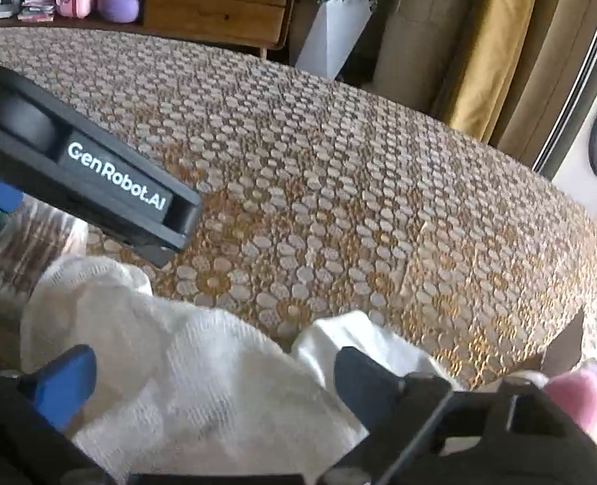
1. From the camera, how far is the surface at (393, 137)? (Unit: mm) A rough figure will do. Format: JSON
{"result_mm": 438}
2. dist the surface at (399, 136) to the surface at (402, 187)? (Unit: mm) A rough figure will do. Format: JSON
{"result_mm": 96}
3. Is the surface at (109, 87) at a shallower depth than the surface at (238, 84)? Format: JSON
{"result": true}
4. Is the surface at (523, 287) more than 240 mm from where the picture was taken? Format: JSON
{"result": true}
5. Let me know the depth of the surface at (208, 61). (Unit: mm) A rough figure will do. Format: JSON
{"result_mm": 475}
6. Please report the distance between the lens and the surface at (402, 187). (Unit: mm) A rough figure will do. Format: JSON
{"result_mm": 373}
